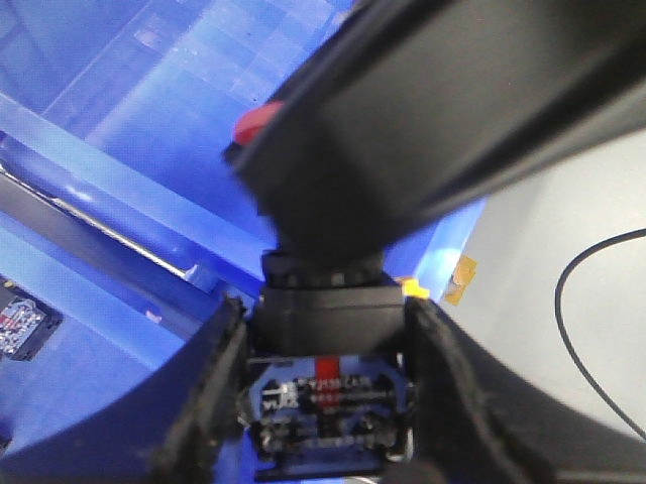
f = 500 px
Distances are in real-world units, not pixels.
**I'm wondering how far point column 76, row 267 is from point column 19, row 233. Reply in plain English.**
The real-world distance between point column 19, row 233 and point column 76, row 267 is approximately 2.8 centimeters.

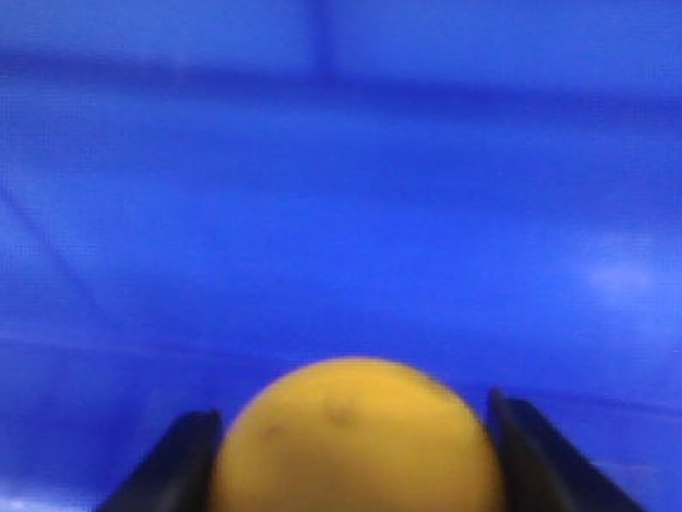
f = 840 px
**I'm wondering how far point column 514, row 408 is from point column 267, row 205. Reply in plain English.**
The real-world distance between point column 267, row 205 and point column 514, row 408 is approximately 6.0 centimeters.

